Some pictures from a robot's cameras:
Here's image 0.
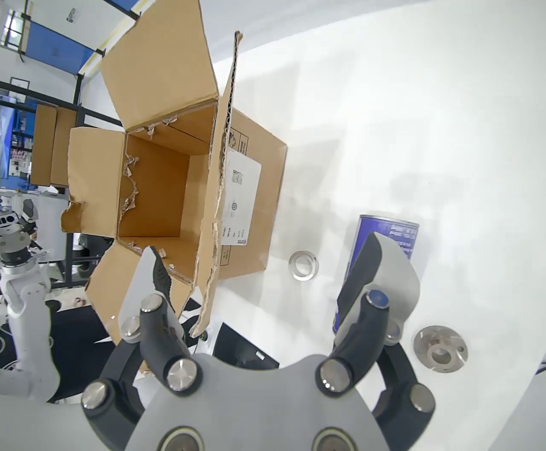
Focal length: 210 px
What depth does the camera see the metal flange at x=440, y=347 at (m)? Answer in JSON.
{"answer_m": 0.234}
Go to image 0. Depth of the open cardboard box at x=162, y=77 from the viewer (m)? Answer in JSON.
{"answer_m": 0.284}
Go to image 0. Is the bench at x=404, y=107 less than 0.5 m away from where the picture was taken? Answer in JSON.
{"answer": true}
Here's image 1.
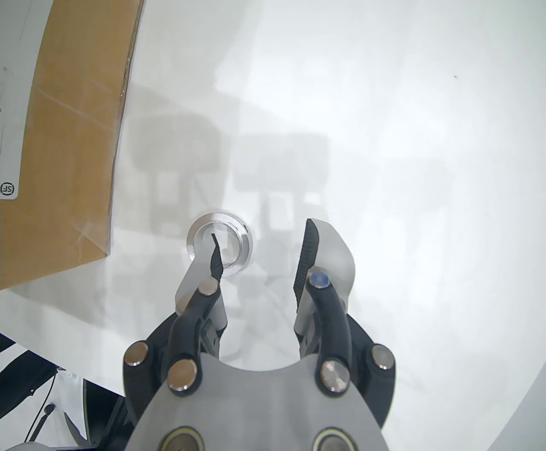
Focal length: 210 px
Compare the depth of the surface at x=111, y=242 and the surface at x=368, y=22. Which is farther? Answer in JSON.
{"answer": "surface at x=111, y=242"}
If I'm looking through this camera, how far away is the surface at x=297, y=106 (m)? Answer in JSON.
{"answer_m": 0.150}
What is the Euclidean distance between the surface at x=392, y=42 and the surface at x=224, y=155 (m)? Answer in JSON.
{"answer_m": 0.146}
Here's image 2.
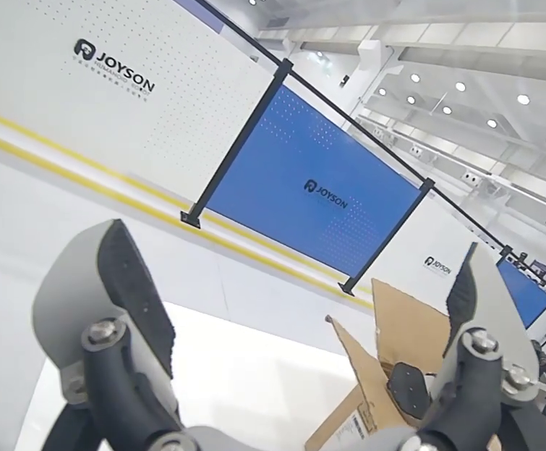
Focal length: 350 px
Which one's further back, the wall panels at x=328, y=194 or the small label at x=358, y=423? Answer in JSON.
{"answer": "wall panels"}
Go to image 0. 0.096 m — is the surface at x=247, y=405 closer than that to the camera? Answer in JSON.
{"answer": true}
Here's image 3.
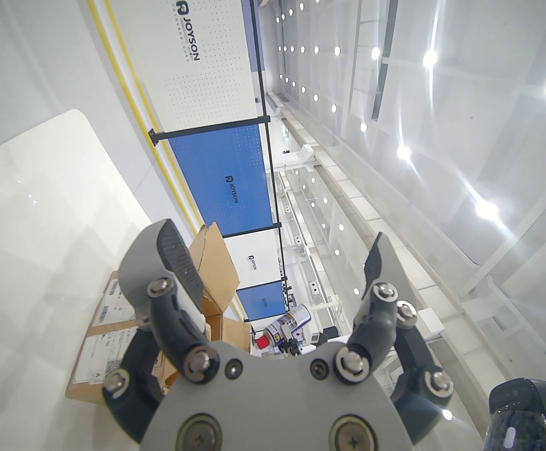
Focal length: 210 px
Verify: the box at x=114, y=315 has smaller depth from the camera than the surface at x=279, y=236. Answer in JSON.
{"answer": true}
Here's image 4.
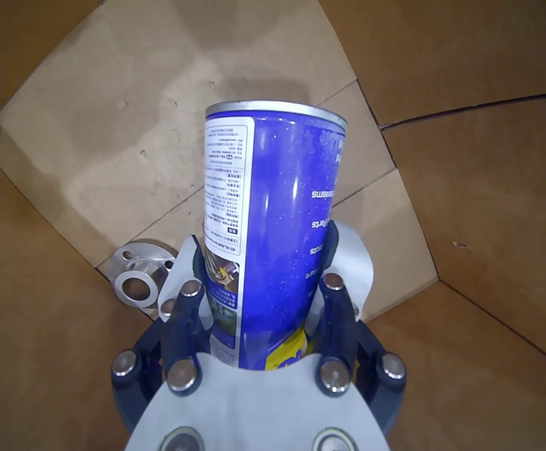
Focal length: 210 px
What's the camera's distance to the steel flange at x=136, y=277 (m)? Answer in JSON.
{"answer_m": 0.151}
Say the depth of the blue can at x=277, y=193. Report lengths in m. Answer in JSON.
{"answer_m": 0.076}
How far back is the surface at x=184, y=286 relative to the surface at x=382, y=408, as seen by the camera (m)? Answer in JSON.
{"answer_m": 0.026}
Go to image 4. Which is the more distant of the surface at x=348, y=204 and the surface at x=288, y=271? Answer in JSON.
{"answer": "surface at x=348, y=204"}
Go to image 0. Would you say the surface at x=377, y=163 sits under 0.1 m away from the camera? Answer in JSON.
{"answer": false}
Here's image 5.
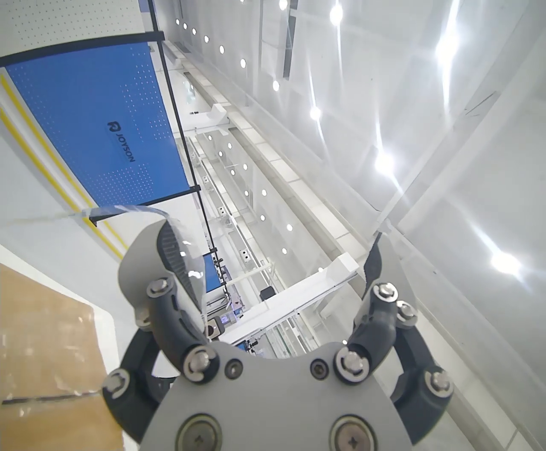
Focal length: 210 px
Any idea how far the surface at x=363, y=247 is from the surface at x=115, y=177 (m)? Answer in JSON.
{"answer_m": 8.071}
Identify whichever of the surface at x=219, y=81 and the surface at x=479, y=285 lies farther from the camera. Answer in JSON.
{"answer": "surface at x=219, y=81"}
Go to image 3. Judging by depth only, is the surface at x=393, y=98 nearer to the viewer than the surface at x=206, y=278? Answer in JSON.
{"answer": false}
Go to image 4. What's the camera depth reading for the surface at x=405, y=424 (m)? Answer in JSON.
{"answer_m": 0.118}
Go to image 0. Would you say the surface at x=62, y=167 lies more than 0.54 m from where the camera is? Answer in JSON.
{"answer": true}
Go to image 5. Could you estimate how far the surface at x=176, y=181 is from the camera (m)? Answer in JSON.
{"answer_m": 2.245}
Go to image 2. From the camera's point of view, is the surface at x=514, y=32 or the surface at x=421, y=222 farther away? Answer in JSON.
{"answer": "surface at x=514, y=32"}
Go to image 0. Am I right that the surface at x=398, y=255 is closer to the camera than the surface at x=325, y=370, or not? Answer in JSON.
{"answer": false}
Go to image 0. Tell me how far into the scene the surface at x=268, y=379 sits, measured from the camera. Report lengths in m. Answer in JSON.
{"answer_m": 0.057}
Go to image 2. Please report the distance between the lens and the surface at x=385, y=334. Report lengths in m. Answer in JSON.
{"answer_m": 0.439}
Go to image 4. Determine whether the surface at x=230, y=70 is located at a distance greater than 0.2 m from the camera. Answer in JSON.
{"answer": false}
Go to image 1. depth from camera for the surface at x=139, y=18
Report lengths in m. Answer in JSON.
{"answer_m": 0.157}
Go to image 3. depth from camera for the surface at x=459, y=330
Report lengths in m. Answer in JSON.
{"answer_m": 6.114}
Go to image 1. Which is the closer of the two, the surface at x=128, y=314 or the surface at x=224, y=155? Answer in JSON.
{"answer": "surface at x=224, y=155"}
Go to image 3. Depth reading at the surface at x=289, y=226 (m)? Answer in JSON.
{"answer_m": 10.966}
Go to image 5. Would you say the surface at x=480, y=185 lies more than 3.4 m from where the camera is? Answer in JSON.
{"answer": true}
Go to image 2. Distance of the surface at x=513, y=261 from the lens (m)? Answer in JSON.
{"answer_m": 3.330}
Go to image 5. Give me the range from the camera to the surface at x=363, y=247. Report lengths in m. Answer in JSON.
{"answer_m": 8.135}
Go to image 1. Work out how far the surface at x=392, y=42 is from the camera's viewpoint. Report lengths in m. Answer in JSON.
{"answer_m": 0.137}
